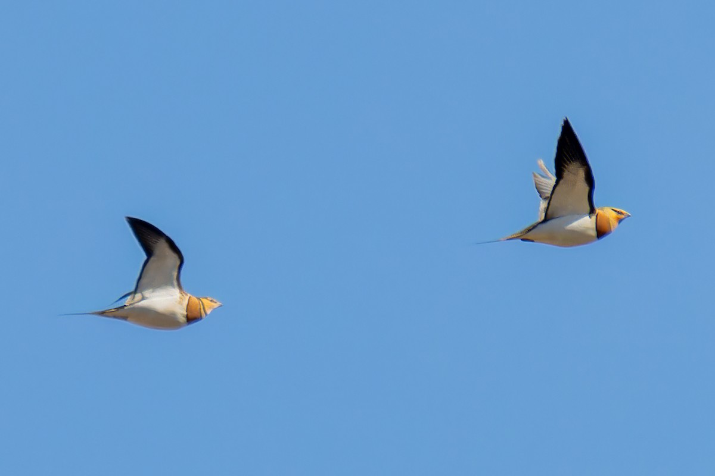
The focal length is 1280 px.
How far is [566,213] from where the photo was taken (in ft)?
83.0

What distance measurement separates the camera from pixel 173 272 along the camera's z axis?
23.7 metres

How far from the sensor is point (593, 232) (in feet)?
83.0

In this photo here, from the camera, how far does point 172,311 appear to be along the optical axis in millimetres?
23609

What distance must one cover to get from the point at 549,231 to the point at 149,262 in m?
7.73

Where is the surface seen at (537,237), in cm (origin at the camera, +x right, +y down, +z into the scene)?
(352, -2, 2506)

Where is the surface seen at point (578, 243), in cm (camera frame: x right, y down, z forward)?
(437, 10, 2539)

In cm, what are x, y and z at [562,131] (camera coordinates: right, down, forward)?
(383, -199, 2398)

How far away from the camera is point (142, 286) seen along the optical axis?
2373 centimetres

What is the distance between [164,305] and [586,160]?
8346mm

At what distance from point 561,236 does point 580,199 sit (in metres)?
0.81

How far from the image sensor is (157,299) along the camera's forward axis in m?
23.6

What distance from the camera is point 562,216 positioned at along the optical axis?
995 inches

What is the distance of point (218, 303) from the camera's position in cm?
2459

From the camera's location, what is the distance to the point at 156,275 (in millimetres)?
23688
